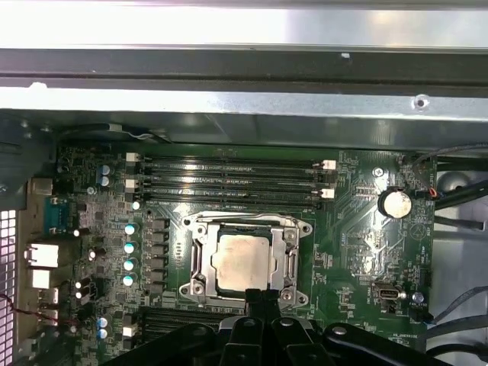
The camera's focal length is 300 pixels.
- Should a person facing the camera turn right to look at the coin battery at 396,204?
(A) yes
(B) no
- B
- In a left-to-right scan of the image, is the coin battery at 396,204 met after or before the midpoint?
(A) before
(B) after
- B
